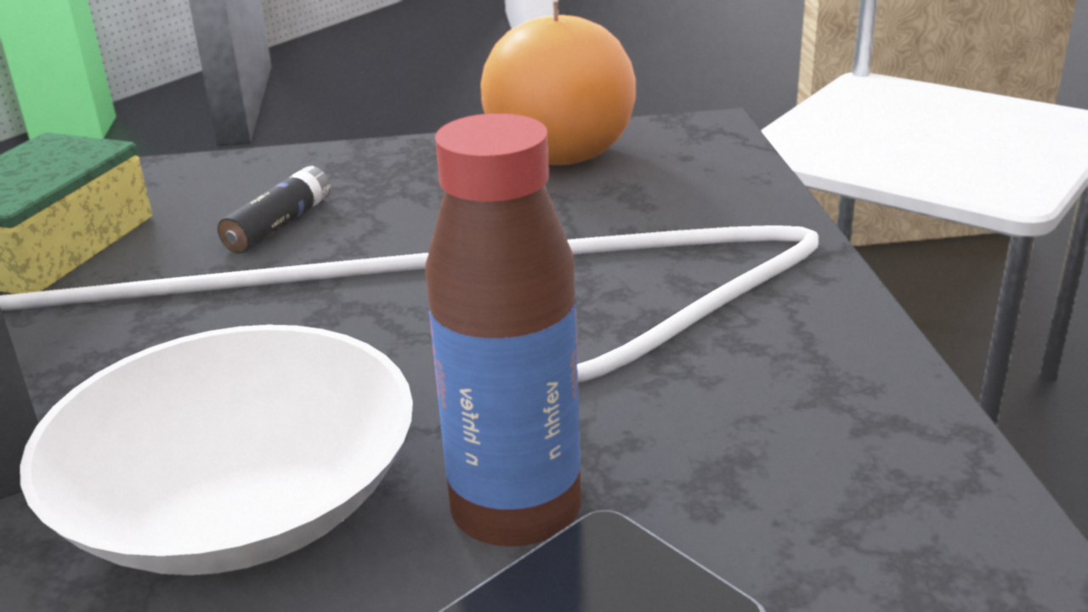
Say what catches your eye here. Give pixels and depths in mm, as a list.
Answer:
- battery [273,209]: 535 mm
- bowl [218,448]: 391 mm

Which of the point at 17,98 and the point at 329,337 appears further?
the point at 17,98

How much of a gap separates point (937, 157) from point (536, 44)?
113.6 centimetres

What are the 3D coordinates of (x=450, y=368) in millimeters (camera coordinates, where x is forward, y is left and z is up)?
(323, 27, -18)

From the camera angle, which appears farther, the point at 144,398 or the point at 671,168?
the point at 671,168

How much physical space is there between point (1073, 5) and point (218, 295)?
2054mm

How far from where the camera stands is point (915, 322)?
6.744 feet

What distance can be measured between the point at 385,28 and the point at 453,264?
3.657 metres

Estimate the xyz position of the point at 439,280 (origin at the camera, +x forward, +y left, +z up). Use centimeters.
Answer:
(31.1, 2.9, 0.7)

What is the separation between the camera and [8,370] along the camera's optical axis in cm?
36.1

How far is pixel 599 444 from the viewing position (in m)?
0.392

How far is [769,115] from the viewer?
9.771ft

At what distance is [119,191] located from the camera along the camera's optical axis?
539 millimetres

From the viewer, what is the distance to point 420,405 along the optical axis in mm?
416

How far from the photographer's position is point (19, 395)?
0.366 metres

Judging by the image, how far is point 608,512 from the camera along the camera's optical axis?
1.142ft

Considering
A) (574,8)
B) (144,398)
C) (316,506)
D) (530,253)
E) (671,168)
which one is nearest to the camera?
(530,253)

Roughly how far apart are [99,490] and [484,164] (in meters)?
0.174
